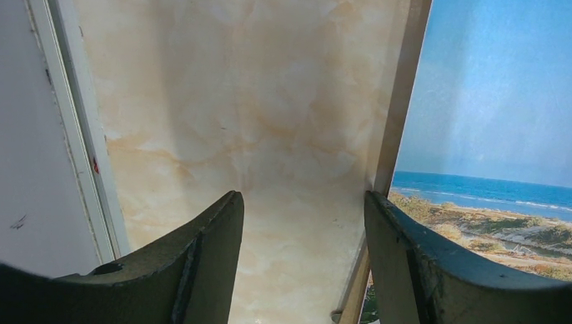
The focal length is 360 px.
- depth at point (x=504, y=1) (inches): 4.2
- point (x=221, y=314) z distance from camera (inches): 4.5
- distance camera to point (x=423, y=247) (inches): 3.5
